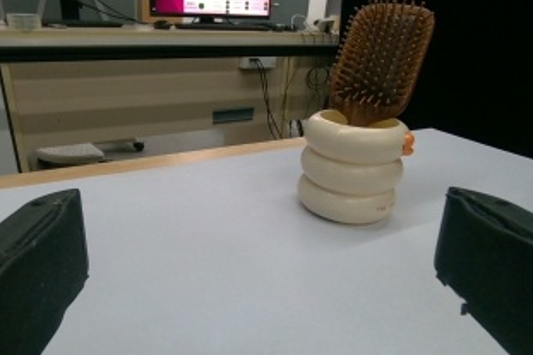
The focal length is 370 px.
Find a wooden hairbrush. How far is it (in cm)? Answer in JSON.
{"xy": [381, 50], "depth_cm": 37.4}
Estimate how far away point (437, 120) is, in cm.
115.6
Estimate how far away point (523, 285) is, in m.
0.07
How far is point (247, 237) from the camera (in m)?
0.35
